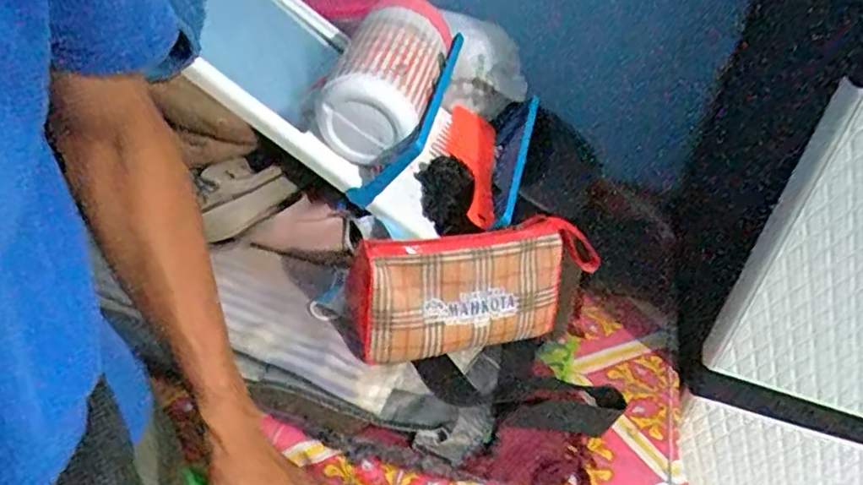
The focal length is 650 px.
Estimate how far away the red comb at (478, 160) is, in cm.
72.3
